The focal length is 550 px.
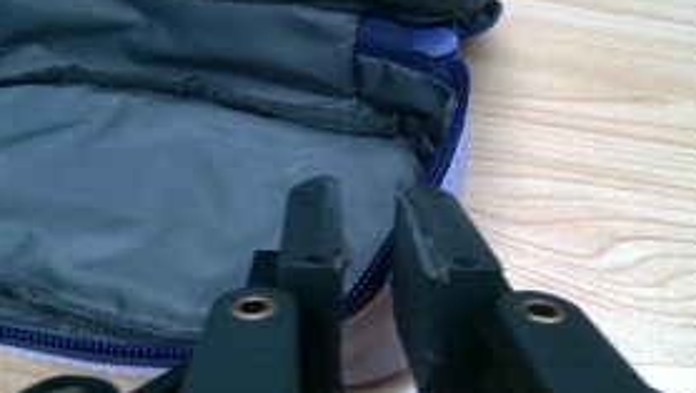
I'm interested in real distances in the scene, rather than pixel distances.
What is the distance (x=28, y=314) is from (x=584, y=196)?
6.34 inches

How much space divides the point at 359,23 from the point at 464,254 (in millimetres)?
109

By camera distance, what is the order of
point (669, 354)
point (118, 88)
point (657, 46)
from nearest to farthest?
1. point (669, 354)
2. point (118, 88)
3. point (657, 46)

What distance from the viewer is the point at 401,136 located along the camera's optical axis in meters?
0.17

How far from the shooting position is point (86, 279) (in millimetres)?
138

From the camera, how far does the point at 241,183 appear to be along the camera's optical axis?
16.4cm

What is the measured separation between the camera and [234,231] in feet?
0.49

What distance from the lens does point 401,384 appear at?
0.13m

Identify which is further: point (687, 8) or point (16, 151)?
point (687, 8)

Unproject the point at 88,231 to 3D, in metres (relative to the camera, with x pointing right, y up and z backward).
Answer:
(-0.075, -0.010, -0.153)

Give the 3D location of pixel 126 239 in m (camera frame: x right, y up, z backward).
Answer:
(-0.063, -0.012, -0.150)

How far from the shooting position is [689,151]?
0.18 meters

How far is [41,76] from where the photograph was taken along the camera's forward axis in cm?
19.8

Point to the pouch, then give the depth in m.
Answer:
(103, 181), 0.166 m

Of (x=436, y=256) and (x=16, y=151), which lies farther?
(x=16, y=151)

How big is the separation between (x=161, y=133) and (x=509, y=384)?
0.478 ft

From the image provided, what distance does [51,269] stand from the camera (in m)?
0.14

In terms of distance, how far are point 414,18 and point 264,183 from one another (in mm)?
67
